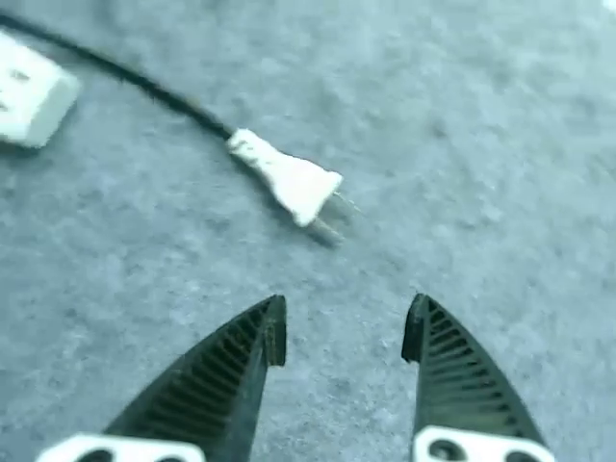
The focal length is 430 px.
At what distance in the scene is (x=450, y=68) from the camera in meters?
0.172

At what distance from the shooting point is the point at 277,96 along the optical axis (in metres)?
0.162

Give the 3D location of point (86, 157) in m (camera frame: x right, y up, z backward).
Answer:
(-0.082, 0.026, -0.155)

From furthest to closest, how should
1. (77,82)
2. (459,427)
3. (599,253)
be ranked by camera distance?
(599,253), (77,82), (459,427)

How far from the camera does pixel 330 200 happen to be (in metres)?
0.168

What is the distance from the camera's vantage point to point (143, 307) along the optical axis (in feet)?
0.528

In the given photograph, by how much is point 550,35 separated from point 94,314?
0.208 m

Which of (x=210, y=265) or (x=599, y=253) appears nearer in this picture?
(x=210, y=265)

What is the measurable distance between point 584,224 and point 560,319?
0.042 metres

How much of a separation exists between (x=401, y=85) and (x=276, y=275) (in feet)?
0.290

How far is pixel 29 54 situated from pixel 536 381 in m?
0.227

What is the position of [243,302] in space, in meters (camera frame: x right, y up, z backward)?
(-0.028, -0.027, -0.167)

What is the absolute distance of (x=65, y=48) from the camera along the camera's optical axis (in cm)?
15.1

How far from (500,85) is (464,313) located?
0.094m

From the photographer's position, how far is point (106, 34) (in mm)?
153

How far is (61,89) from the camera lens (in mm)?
142

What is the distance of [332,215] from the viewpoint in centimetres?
16.8

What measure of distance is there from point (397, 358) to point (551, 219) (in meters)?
0.087

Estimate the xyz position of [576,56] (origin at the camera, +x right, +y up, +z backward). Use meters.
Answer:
(0.107, 0.073, -0.180)

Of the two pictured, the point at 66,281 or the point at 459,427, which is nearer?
the point at 459,427

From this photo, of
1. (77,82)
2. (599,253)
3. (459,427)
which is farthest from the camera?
(599,253)

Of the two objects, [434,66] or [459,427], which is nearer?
[459,427]

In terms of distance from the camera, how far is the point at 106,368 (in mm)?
161
